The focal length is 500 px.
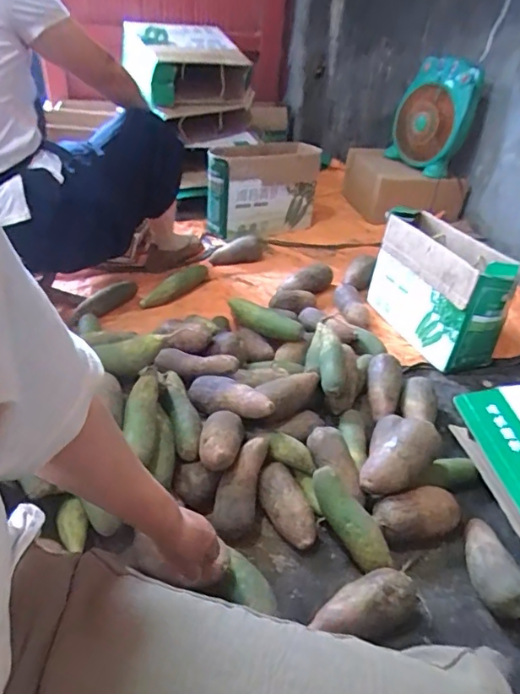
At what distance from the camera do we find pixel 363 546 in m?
0.756

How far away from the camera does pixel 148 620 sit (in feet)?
1.047

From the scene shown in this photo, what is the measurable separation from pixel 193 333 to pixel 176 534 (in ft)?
1.825

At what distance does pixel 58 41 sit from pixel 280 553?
1016 mm

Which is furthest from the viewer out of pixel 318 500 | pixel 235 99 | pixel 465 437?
pixel 235 99

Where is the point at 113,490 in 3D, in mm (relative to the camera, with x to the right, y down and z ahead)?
(-133, 131, 458)

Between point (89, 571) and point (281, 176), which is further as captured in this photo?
point (281, 176)

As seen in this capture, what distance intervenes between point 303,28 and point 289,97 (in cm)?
33.4

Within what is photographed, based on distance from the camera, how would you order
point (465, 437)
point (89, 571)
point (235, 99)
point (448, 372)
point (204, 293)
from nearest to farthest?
1. point (89, 571)
2. point (465, 437)
3. point (448, 372)
4. point (204, 293)
5. point (235, 99)

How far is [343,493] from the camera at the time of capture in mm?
786

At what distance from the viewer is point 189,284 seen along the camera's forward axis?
1394mm

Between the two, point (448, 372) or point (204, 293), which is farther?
point (204, 293)

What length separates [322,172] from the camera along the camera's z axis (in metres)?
1.940

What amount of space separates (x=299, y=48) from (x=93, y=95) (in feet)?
2.247

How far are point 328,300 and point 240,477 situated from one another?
709 mm

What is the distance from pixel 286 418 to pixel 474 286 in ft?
1.564

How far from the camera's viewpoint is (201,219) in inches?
60.71

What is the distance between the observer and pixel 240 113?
1518mm

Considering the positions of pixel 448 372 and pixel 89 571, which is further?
pixel 448 372

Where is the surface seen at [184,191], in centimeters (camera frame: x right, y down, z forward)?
(-23.5, -48.4, 156.2)

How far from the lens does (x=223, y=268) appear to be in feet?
4.777

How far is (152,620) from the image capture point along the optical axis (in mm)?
318

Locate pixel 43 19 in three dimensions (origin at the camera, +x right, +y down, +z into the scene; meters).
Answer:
(-0.361, -0.546, 0.840)
